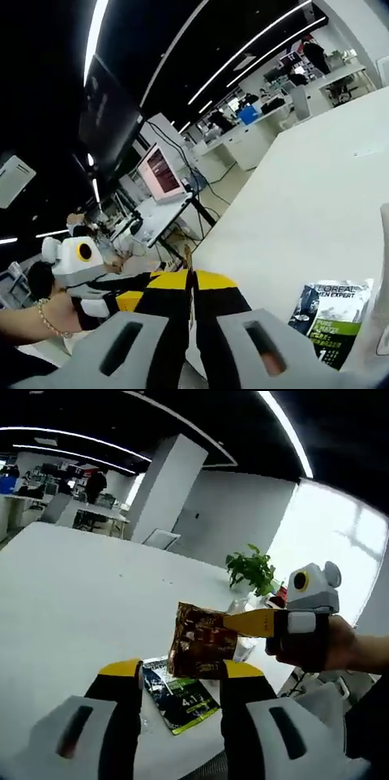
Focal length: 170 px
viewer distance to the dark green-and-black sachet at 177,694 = 26.5 cm
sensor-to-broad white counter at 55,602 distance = 30.1 cm
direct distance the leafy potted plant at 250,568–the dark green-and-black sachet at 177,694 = 94.0 cm
